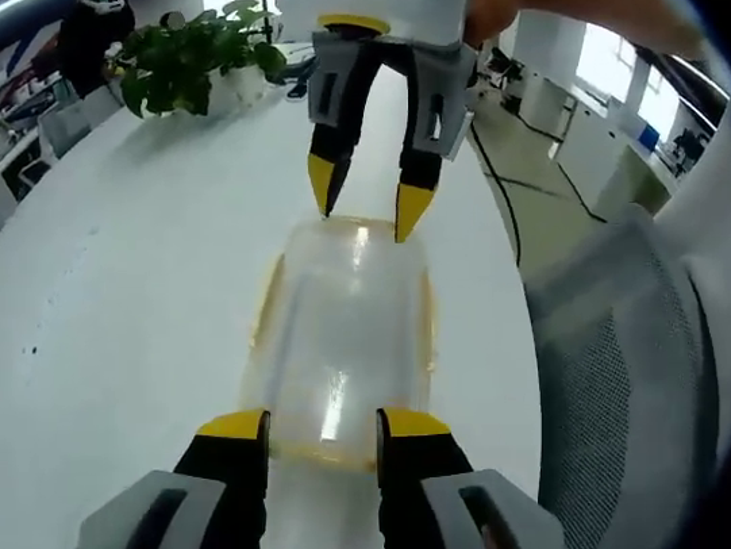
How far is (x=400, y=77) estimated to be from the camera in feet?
2.451

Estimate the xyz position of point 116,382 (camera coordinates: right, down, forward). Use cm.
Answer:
(-24.0, 10.7, 18.6)

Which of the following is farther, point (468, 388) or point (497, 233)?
point (497, 233)

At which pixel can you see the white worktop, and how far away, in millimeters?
(114, 299), 237 millimeters

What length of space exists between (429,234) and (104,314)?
1.312 feet

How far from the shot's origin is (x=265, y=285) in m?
0.270

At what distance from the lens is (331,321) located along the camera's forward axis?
0.256 metres

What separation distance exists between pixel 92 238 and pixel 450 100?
0.492 m

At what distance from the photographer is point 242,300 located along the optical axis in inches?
10.15

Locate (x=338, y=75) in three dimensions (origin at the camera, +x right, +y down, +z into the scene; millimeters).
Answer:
(-13, -117, 139)

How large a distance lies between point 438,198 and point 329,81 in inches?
10.45

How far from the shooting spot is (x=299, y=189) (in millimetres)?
365

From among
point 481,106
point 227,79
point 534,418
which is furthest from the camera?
point 481,106

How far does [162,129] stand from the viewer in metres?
0.500

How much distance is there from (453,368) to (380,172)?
0.953ft

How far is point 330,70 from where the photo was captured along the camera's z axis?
0.138 m

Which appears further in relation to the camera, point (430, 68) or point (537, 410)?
point (537, 410)

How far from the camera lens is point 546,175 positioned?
2.098 meters
